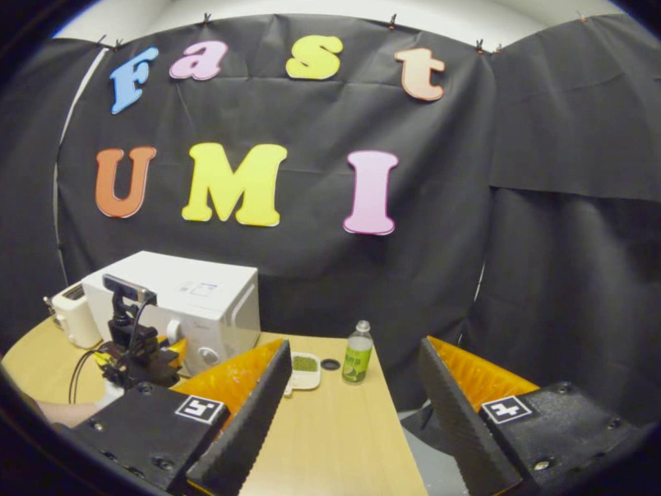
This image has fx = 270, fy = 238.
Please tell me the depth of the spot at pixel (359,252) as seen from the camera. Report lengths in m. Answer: The spot at pixel (359,252) sits about 0.88 m away.
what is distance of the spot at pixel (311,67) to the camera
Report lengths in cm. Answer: Maybe 73 cm.
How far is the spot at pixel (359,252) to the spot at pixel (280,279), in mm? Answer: Close to 294 mm.
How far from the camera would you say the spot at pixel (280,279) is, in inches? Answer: The spot at pixel (280,279) sits about 36 in away.
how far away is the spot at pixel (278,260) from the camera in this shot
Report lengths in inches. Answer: 35 in from the camera.
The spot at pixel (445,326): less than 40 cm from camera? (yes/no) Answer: no
